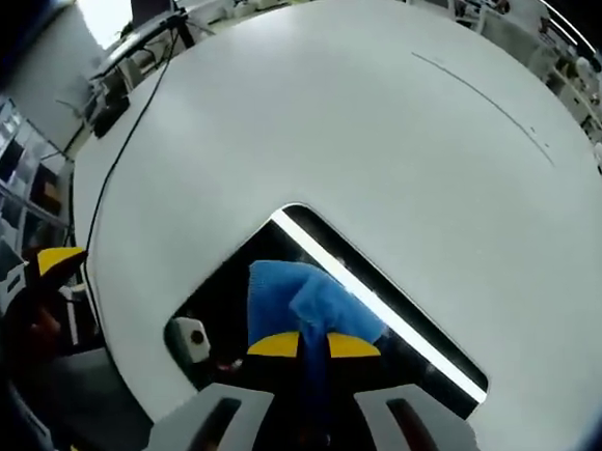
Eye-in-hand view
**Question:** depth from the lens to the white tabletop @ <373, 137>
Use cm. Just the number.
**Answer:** 18.1

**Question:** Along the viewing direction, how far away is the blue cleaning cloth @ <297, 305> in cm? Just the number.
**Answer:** 10.6

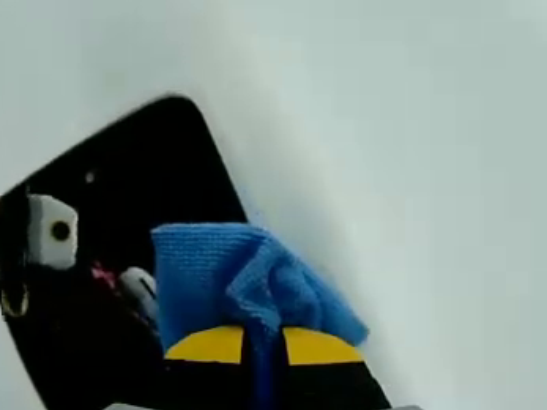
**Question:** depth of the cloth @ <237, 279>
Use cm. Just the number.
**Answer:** 11.7

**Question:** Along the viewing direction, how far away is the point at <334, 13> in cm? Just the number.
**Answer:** 14.4

